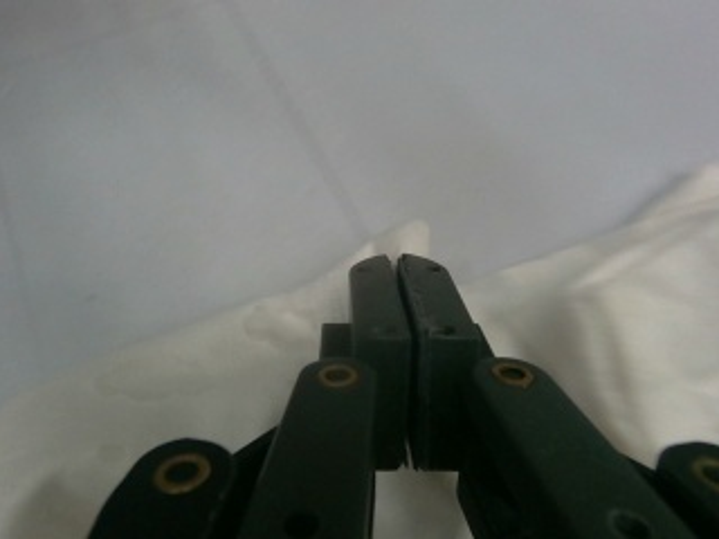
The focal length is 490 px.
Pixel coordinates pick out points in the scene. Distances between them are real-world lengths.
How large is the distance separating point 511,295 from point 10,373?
134 mm

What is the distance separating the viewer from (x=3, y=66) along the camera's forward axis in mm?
163

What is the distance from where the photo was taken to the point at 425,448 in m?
0.077

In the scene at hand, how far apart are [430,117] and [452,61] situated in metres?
0.027

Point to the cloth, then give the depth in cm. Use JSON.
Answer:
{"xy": [661, 326], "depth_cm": 13.0}

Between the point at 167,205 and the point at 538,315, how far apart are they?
11.1 centimetres

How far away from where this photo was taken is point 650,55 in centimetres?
17.4

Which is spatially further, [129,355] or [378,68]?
[378,68]

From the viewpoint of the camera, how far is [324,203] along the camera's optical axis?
146mm

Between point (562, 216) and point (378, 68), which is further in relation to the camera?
point (378, 68)

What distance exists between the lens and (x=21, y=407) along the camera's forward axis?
119mm

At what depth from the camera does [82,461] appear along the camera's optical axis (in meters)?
0.090

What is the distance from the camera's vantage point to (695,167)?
15.4 centimetres

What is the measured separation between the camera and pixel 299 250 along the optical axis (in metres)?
0.139

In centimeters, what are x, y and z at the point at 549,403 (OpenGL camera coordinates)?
(2.5, -1.8, -6.4)

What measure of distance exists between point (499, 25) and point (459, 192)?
7.5 centimetres

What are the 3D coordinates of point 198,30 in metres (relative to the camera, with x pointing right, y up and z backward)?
(-0.057, 0.086, -0.172)

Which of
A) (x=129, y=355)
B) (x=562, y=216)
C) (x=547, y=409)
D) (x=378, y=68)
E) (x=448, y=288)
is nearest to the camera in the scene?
(x=547, y=409)
